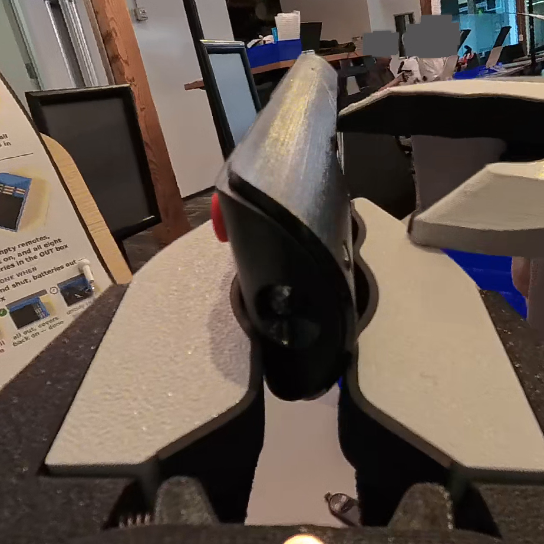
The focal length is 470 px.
Question: Using depth, how far is pixel 441,163 from pixel 46,181?
Answer: 38.6 centimeters

Question: how far away is pixel 375,319 from pixel 488,423
Answer: 2.6 centimeters

Question: Which lies at the greater depth: pixel 488,423 or pixel 399,177?
Answer: pixel 399,177

Question: Where along the depth axis is pixel 491,485, counting from the camera?
Answer: 6.2 centimeters

Question: Is pixel 46,181 more remote from the camera than pixel 441,163? (yes/no)
Answer: yes

